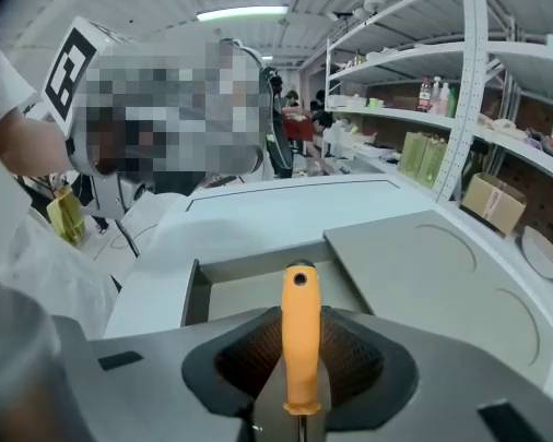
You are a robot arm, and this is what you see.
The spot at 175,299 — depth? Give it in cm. 16.3cm.
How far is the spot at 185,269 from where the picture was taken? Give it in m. 0.200m.
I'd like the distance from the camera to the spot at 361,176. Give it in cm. 41.7cm.
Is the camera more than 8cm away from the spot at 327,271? Yes.
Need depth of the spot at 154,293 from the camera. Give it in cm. 17.1cm.
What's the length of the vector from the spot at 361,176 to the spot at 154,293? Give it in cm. 50.2cm.
